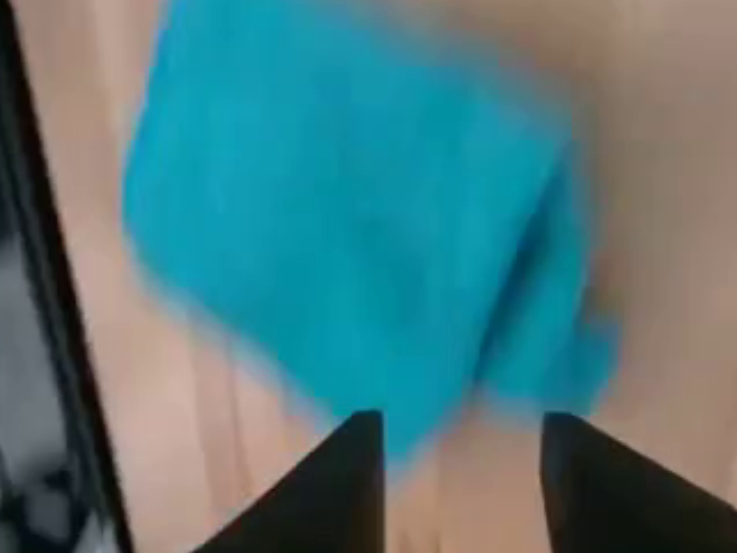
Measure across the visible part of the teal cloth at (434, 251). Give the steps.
Actual span ≈ 15.9 cm
Edge pixels: (155, 62), (609, 370)
Span in the image = √((609 − 155)² + (370 − 62)²) = 549 px
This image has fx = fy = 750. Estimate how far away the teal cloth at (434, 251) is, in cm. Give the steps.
Depth = focal length × actual span / span in the image = 750 × 15.9 / 549 = 21.7 cm
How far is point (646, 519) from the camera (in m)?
0.074
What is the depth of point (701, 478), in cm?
21.5
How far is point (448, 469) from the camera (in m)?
0.264
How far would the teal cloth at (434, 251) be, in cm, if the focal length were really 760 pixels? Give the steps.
Depth = focal length × actual span / span in the image = 760 × 15.9 / 549 = 22.0 cm
